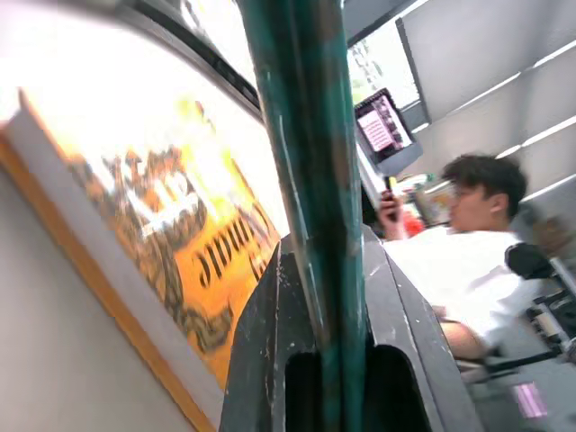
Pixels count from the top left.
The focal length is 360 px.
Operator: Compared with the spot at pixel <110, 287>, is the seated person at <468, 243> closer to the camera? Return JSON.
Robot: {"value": false}
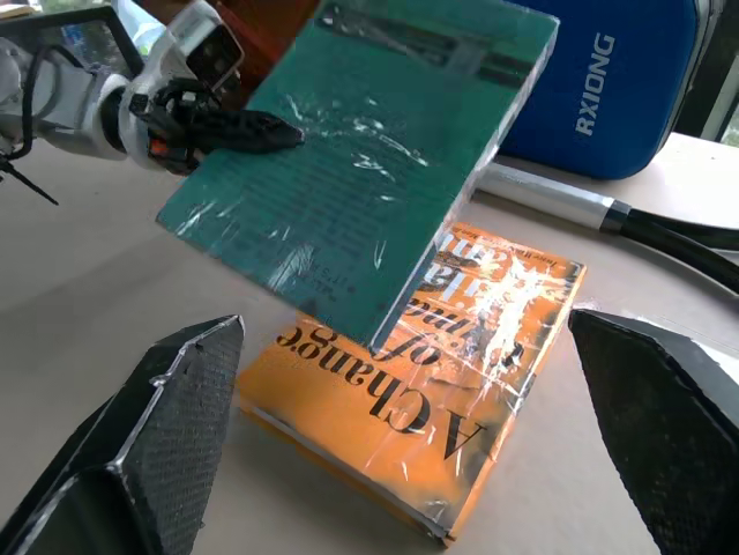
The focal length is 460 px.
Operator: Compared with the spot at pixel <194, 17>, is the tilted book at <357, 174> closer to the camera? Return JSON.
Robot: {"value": true}
